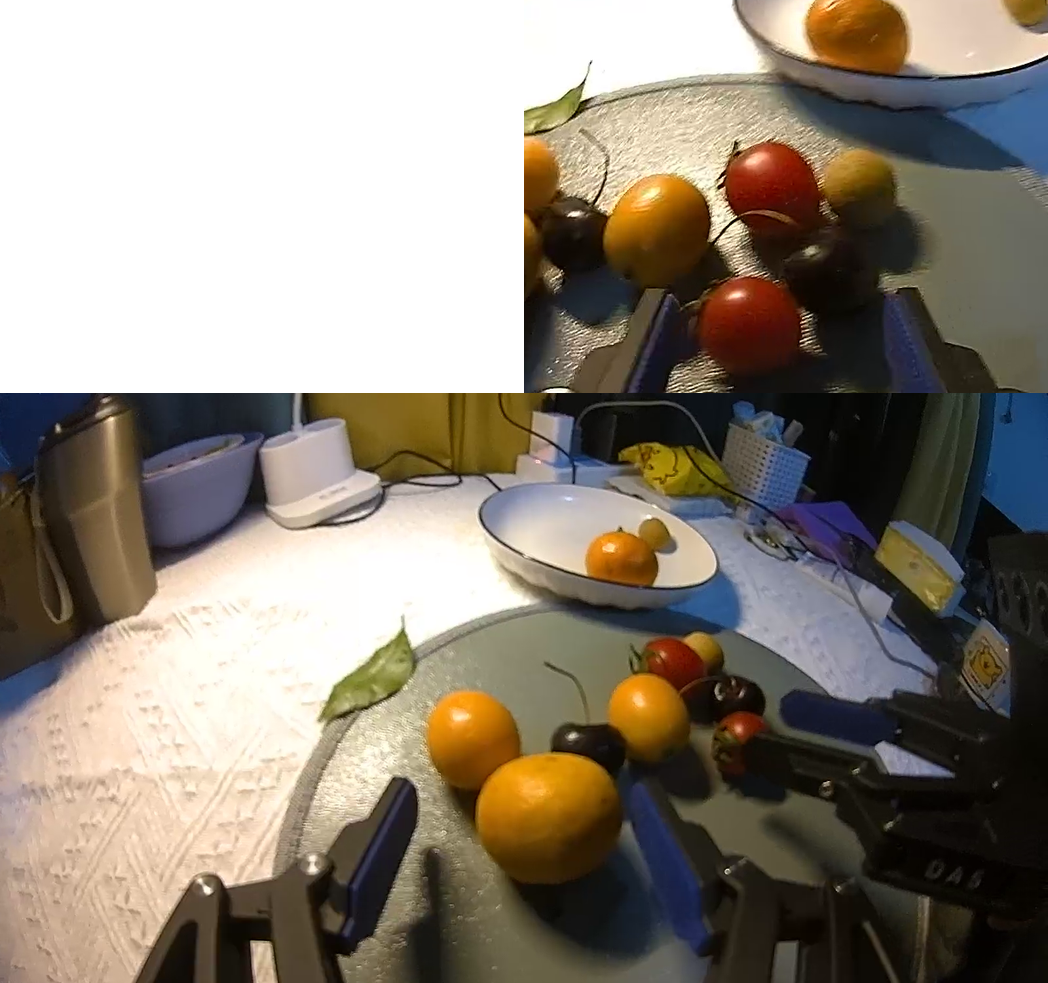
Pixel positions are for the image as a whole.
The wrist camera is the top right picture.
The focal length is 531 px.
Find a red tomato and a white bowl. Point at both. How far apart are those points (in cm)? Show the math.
Red tomato: pixel (749, 324), depth: about 13.0 cm
White bowl: pixel (960, 90), depth: about 18.8 cm
Difference in the image plane: about 10.1 cm
Depth difference = 18.8 - 13.0 = 5.8 cm
Straight-line distance = sqrt(difference in the image plane^2 + depth difference^2) = sqrt(10.1^2 + 5.8^2) = 11.6 cm
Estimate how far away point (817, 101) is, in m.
0.23
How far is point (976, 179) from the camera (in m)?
0.18
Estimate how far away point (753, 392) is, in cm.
13.9
